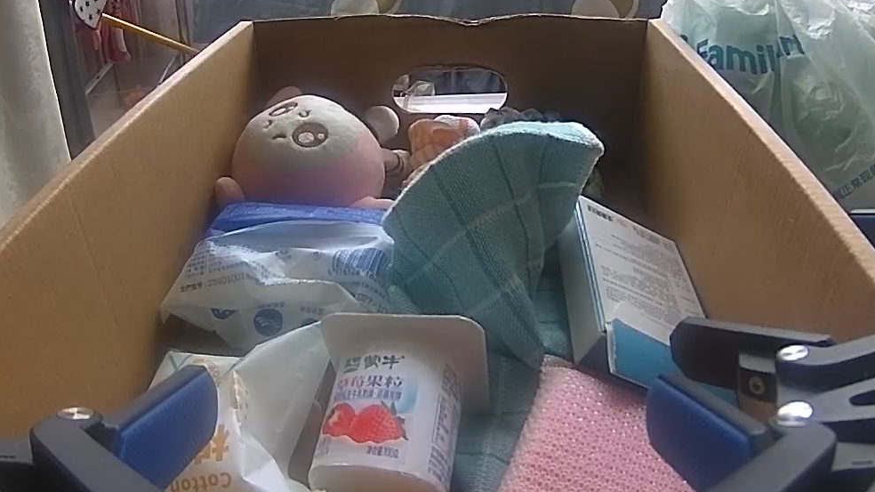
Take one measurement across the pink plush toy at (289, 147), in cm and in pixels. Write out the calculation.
Physical span ≈ 8.4 cm
Edge pixels: (236, 147), (381, 147)
Span in the image = 381 − 236 = 145 px
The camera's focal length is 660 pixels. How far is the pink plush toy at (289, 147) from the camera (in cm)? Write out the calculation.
Distance from the camera = focal length × physical span ÷ span in the image = 660 × 8.4 ÷ 145 = 38.2 cm
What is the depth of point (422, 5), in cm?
155.7
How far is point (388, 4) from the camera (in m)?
1.562
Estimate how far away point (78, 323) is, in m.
0.215
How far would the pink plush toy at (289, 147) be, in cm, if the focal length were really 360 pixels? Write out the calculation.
Distance from the camera = focal length × physical span ÷ span in the image = 360 × 8.4 ÷ 145 = 20.9 cm
